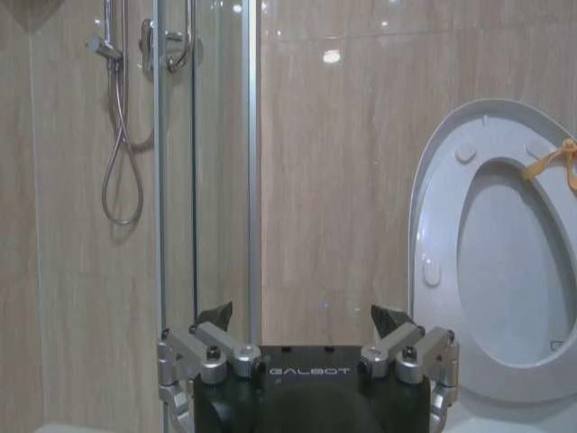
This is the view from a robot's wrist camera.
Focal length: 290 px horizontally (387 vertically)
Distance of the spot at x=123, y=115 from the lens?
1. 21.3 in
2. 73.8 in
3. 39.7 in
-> 3
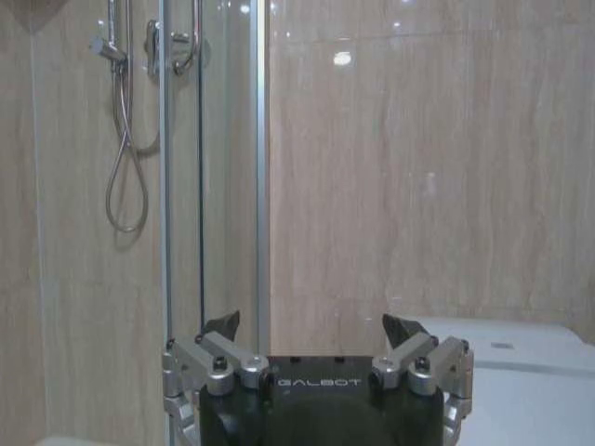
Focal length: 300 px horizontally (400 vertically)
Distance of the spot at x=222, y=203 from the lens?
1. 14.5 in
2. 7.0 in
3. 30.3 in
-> 3
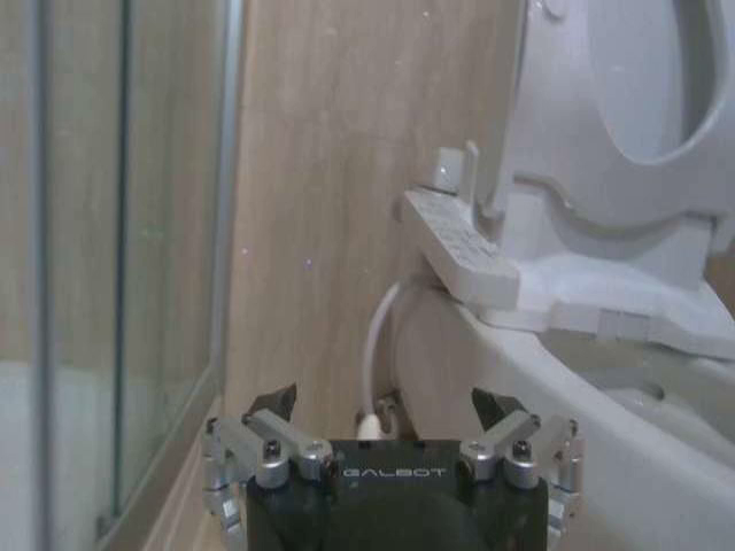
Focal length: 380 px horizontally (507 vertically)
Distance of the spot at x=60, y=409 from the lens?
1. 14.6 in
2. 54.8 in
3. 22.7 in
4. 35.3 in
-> 1
